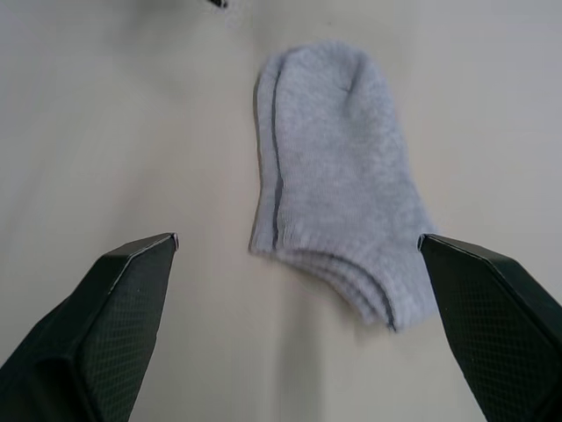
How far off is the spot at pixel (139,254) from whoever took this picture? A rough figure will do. about 0.08 m
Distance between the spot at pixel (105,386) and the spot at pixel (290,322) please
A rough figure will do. about 0.10 m
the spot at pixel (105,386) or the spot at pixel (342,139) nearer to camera the spot at pixel (105,386)
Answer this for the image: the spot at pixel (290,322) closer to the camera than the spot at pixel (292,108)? yes
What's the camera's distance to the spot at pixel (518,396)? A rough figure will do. about 0.06 m
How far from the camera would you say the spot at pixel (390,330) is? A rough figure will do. about 0.15 m
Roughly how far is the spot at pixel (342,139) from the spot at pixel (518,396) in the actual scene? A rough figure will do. about 0.17 m
